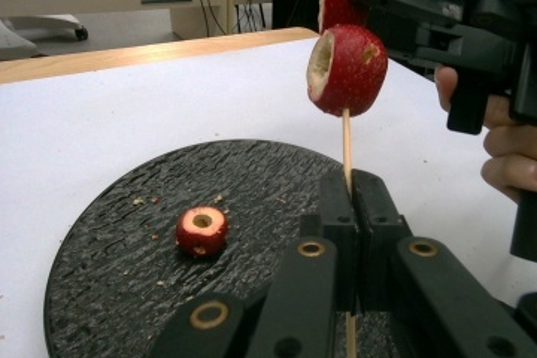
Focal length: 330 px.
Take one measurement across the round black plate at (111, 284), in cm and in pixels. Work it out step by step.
True span ≈ 19.8 cm
Edge pixels: (45, 318), (321, 155)
Span in the image = √((321 − 45)² + (318 − 155)²) = 321 px
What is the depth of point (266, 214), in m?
0.233
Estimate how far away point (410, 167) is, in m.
0.323
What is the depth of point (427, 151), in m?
0.350
